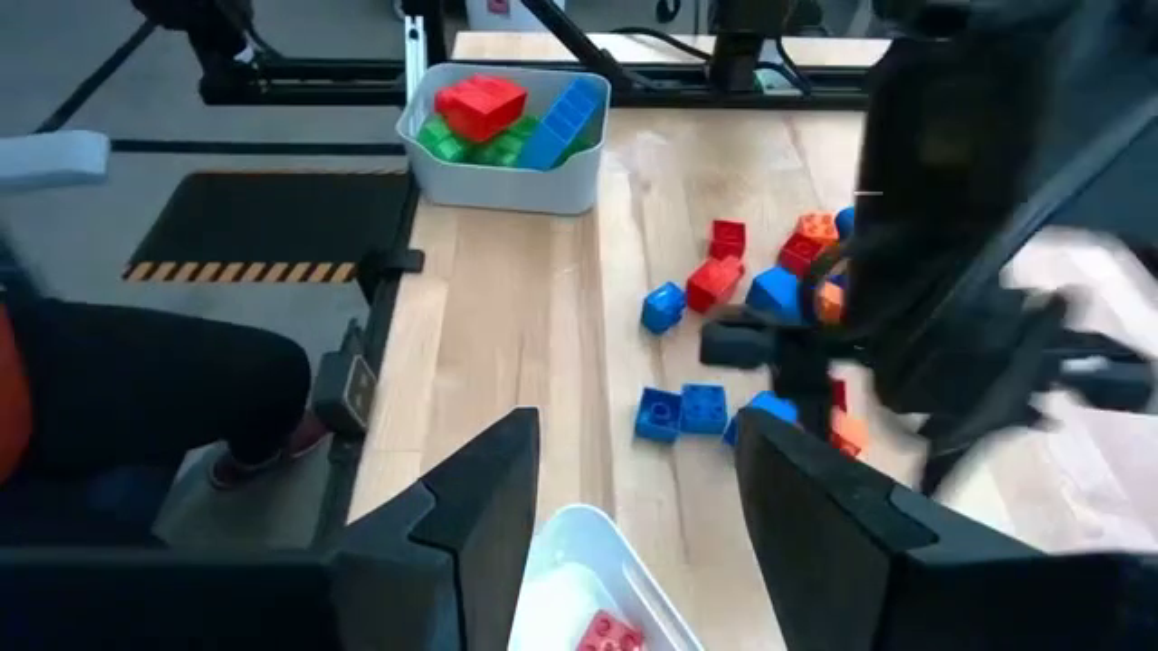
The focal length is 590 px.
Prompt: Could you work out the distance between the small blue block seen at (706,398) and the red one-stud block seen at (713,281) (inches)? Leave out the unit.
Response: 4.4

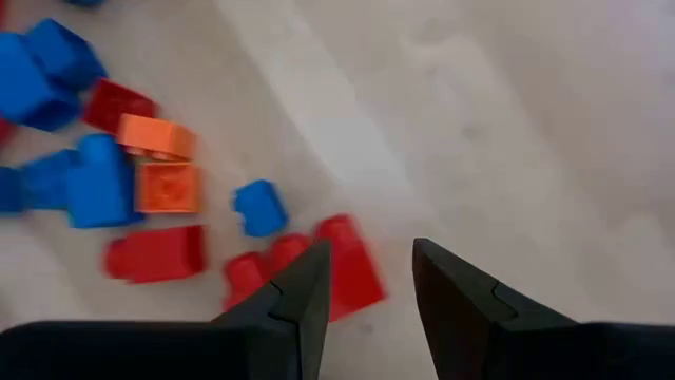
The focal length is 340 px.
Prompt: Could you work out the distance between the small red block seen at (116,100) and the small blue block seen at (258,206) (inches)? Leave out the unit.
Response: 4.6

